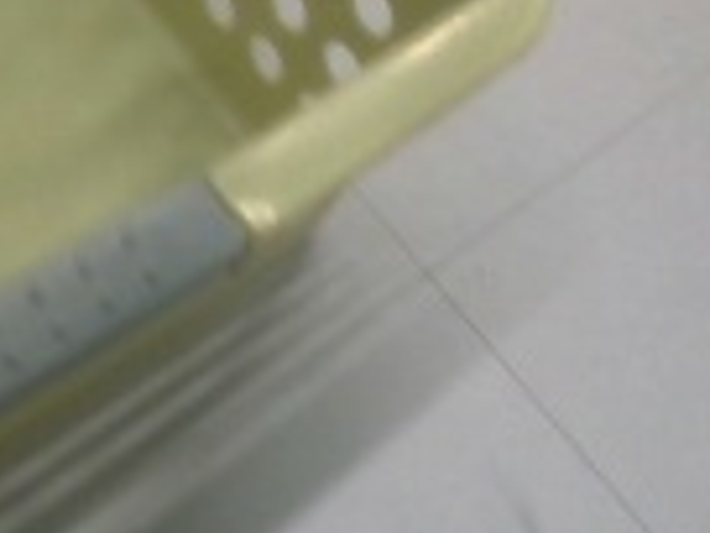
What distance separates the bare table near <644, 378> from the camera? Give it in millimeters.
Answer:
234
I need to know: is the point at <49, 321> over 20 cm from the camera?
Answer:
nope
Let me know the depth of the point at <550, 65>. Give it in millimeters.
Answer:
264
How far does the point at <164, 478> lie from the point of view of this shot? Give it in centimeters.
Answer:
19.6
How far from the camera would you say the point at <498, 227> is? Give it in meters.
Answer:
0.240
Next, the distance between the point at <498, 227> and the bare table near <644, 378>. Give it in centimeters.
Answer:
4.0
